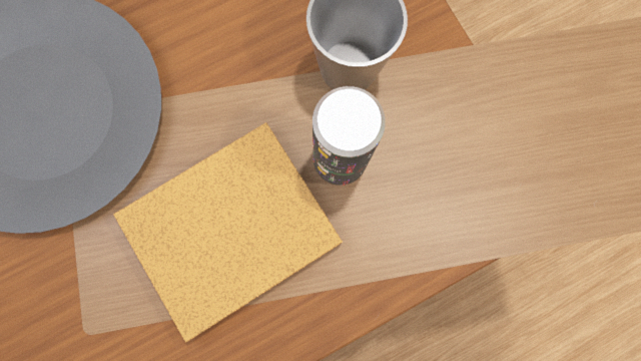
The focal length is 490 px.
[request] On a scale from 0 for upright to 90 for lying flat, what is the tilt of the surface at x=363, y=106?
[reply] 90 deg
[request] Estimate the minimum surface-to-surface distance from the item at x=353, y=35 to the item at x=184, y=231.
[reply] 71 mm
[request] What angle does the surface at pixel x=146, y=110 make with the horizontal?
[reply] 12 deg
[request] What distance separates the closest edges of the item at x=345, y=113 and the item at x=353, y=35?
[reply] 29 mm
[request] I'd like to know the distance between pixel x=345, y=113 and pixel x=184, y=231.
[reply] 195 mm
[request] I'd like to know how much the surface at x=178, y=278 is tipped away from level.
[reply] 0 deg
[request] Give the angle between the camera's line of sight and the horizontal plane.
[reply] 80 deg
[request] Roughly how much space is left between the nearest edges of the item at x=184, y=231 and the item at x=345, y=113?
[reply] 16 mm
